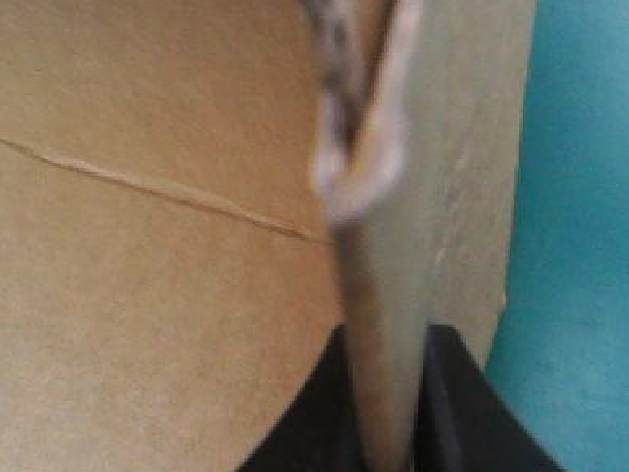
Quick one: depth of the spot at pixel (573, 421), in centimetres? approx. 23.5 cm
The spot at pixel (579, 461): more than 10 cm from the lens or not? yep
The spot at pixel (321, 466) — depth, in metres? approx. 0.083 m
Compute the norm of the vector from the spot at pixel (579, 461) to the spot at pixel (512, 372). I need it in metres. approx. 0.031 m
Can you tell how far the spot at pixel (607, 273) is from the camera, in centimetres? approx. 22.6 cm
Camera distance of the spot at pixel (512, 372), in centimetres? approx. 24.1 cm
